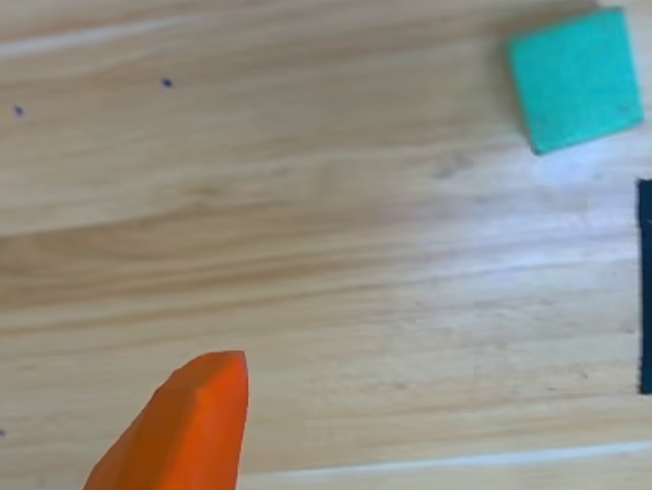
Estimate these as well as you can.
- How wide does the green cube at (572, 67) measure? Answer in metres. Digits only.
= 0.040
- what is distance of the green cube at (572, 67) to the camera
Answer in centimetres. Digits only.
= 24.1
